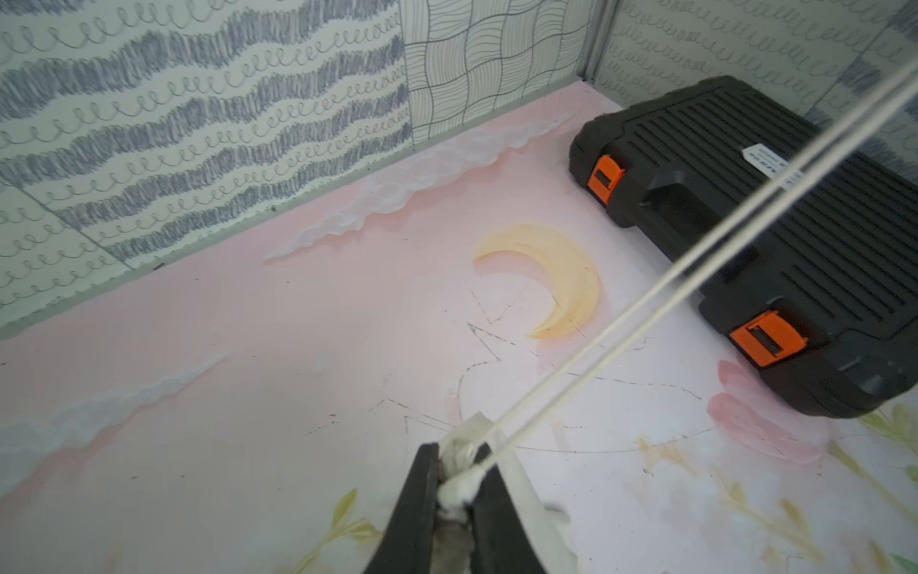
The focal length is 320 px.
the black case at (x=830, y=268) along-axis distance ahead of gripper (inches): 8.1
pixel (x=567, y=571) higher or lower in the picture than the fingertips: lower
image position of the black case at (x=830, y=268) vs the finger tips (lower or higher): higher
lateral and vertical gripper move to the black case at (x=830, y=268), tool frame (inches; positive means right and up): [13.7, -1.5]
